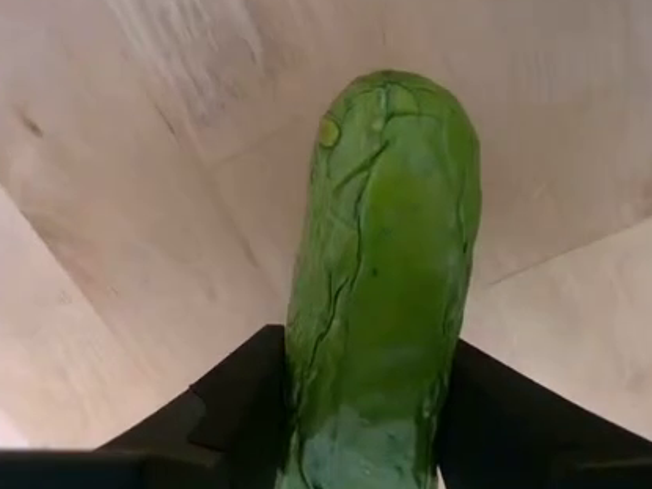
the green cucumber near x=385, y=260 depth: 3.1 in
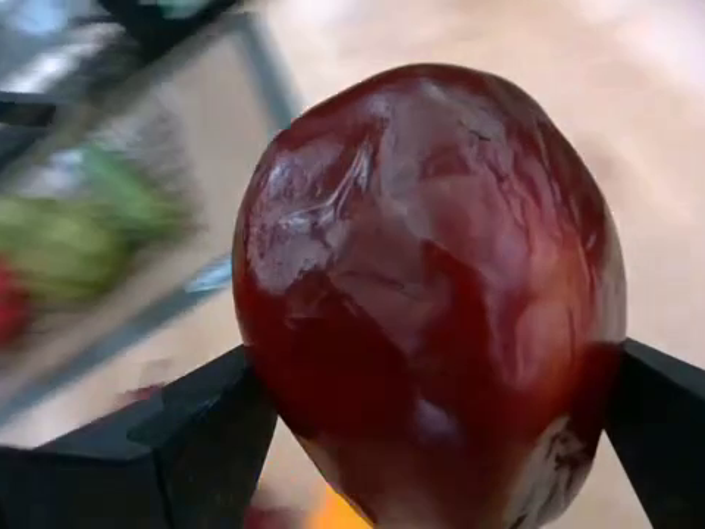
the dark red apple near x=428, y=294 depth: 2.6 in
